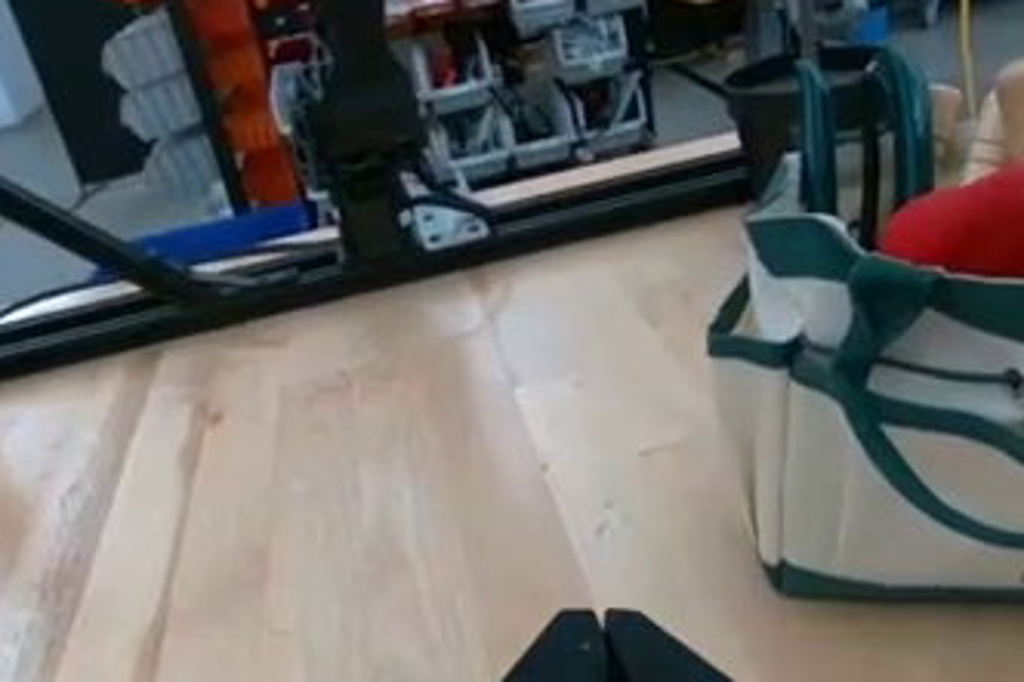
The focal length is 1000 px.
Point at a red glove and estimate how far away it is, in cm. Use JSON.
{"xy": [1016, 226], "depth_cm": 28.0}
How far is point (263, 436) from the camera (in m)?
0.595
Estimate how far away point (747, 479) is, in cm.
38.1
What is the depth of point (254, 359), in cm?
69.7
